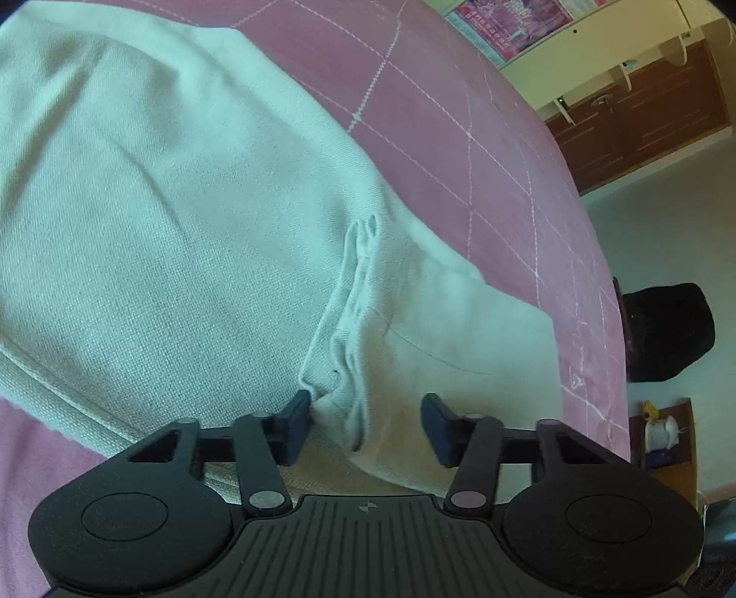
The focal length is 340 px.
**What's the camera depth reading for pixel (x=302, y=543), in centimetres?**
4.9 cm

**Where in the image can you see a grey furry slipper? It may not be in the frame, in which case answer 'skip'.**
skip

**Who's closer to the camera, pixel (x=302, y=112) or the pink checked bedspread at (x=460, y=146)? It may not be in the frame, in which case answer 'skip'.**
pixel (x=302, y=112)

**Give me the depth of pixel (x=161, y=87). [centimetres]**
15.6 cm

